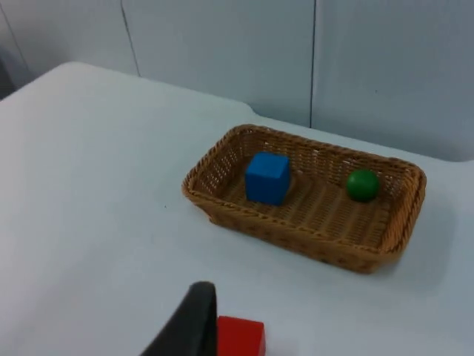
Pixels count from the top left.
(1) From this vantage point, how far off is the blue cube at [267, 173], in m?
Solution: approx. 0.614 m
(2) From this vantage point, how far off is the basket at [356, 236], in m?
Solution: approx. 0.593 m
